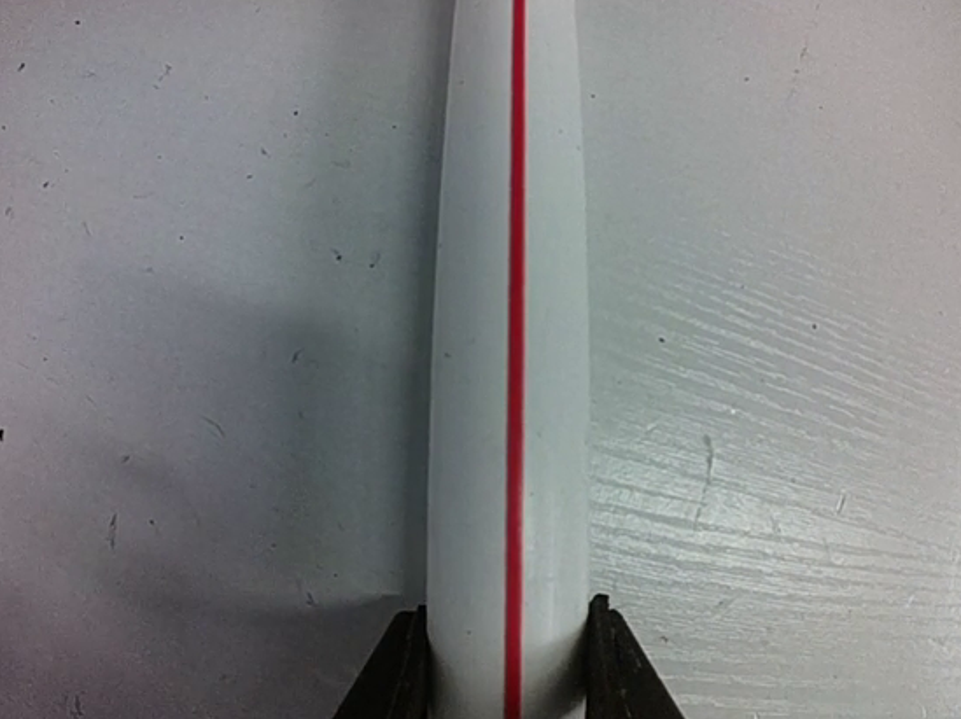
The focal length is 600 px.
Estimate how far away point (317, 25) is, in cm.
12.5
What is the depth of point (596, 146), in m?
0.121
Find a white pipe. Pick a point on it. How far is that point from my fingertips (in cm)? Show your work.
Where the fingertips would meet: pixel (515, 631), depth ≈ 9.4 cm
White pipe: pixel (468, 616), depth ≈ 8.5 cm
Ahead = object depth - fingertip depth = 8.5 - 9.4 = -0.9 cm
Right of the fingertips ≈ -0.7 cm
Down from the fingertips ≈ -0.7 cm
Straight-line distance = sqrt(ahead^2 + right^2 + down^2) = sqrt((-0.9)^2 + (-0.7)^2 + (-0.7)^2) = 1.3 cm
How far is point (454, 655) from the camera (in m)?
0.082
